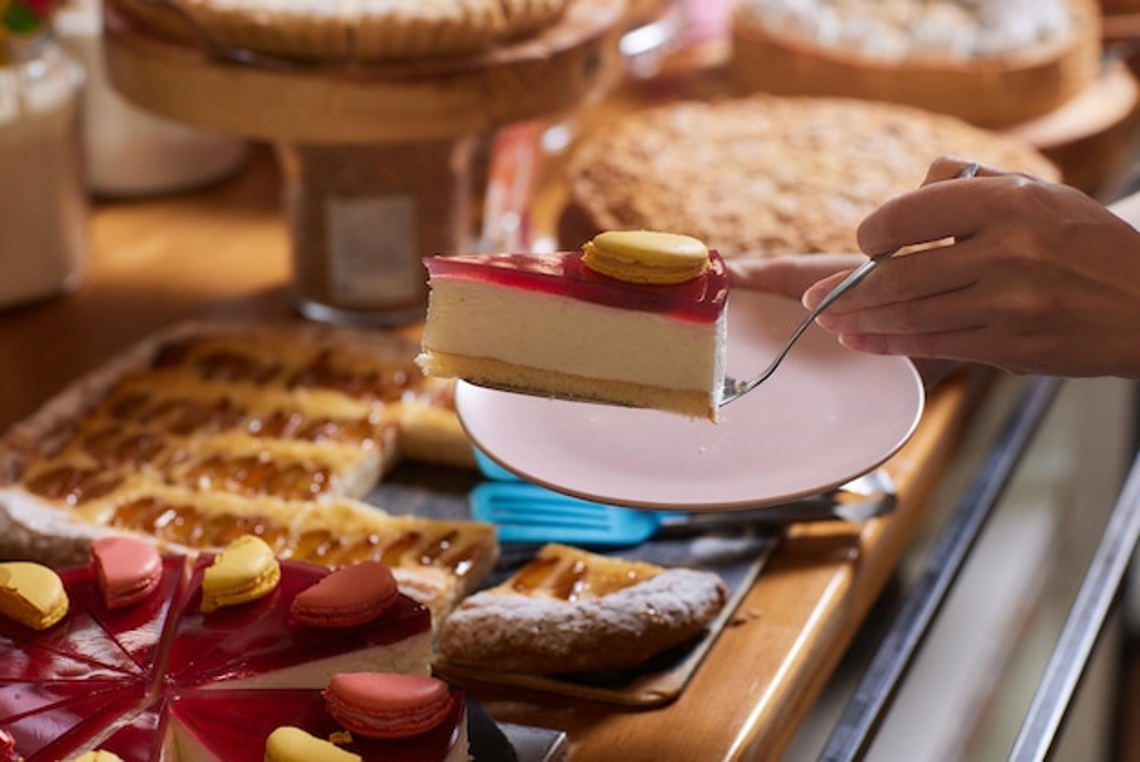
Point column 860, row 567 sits 1101 millimeters from the camera.
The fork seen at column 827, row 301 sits 926 millimeters from the camera.
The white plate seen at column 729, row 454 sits 962 millimeters from the camera.
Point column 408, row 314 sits 1331 millimeters from the camera.
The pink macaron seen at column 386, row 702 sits 875 millimeters from the camera.
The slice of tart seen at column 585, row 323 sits 923 millimeters from the camera.
